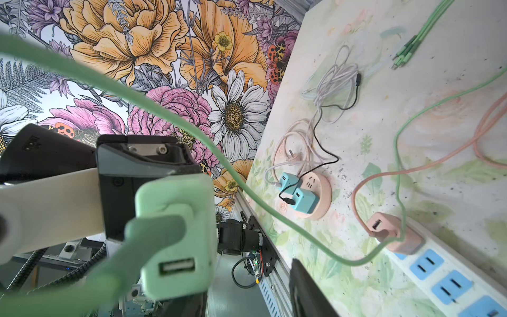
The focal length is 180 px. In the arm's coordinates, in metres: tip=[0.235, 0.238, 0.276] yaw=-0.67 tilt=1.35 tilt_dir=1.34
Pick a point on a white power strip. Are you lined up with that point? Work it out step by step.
White power strip: at (437, 260)
Spot straight below the gripper: (446, 283)
Error right in the image ≈ 0.003 m
Error up in the image ≈ 0.020 m
Image right, in the arm's axes = (cos(yaw), sin(yaw)) = (cos(-0.67), sin(-0.67)) = (0.784, -0.621)
Image up, in the arm's axes = (-sin(yaw), cos(yaw)) = (0.621, 0.784)
Move = error right × image right + error up × image up = 0.003 × (0.784, -0.621) + 0.020 × (0.621, 0.784) = (0.015, 0.014) m
Target = tip + move = (0.235, 0.238) + (0.015, 0.014) = (0.250, 0.252) m
Distance to move = √(0.015² + 0.014²) = 0.021 m
Lined up (within 0.02 m)? 0.021 ≥ 0.02, so no
